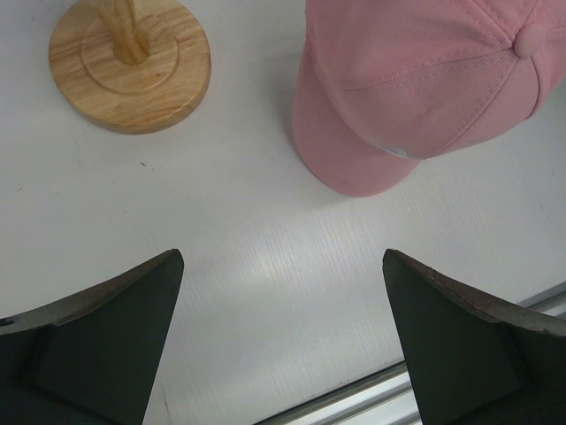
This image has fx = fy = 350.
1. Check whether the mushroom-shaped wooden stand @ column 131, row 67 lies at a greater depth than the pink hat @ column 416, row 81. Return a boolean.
True
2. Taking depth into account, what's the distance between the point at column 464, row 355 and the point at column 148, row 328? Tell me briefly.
My estimate is 0.094 meters.
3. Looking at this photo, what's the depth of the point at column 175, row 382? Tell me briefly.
0.318 meters, roughly.
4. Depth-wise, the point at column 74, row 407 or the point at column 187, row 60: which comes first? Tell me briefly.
The nearer one is the point at column 74, row 407.
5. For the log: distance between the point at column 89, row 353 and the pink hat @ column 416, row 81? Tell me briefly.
Close to 0.194 meters.
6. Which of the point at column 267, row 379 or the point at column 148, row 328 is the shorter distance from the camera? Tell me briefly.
Going with the point at column 148, row 328.
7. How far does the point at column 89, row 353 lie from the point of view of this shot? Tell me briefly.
It's 0.081 meters away.
